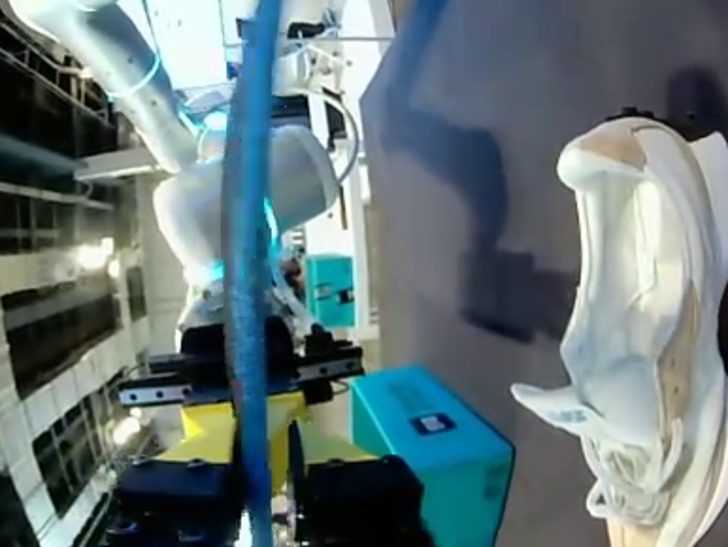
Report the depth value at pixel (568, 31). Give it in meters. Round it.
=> 0.27 meters.
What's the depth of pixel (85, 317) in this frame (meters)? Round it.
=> 6.21 meters.
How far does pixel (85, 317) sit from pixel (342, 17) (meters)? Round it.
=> 6.79 meters.
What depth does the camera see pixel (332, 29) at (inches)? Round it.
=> 136 inches.
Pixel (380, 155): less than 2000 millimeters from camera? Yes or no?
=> Yes.
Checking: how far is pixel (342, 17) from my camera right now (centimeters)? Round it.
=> 323 centimeters.
